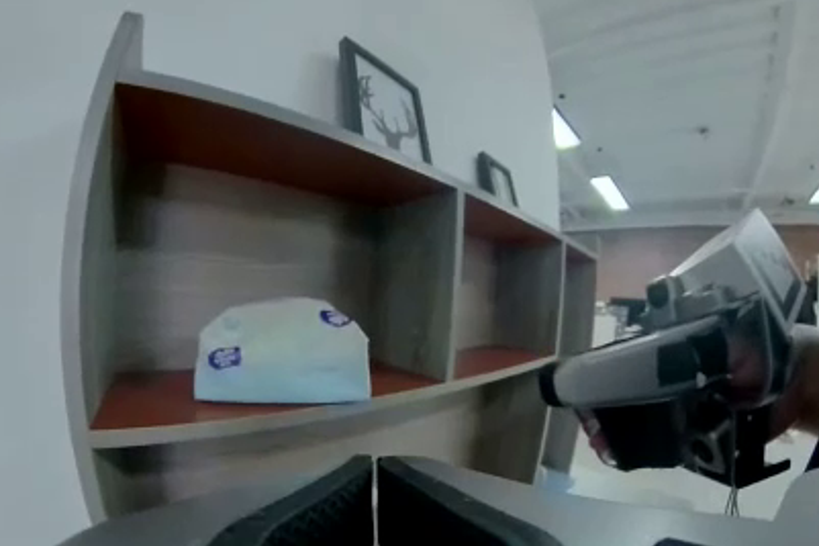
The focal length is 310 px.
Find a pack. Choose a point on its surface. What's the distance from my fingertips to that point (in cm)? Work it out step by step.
Where the fingertips would meet: pixel (387, 449), depth ≈ 11.0 cm
Pack: pixel (282, 352), depth ≈ 21.5 cm
Forward = object depth − fingertip depth = 21.5 − 11.0 = 10.5 cm
Right of the fingertips ≈ -6.8 cm
Down from the fingertips ≈ -2.1 cm
Straight-line distance = √(forward² + right² + down²) = √(10.5² + (-6.8)² + (-2.1)²) = 12.7 cm
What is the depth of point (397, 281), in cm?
37.8
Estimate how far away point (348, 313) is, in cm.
39.2
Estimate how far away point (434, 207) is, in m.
0.329
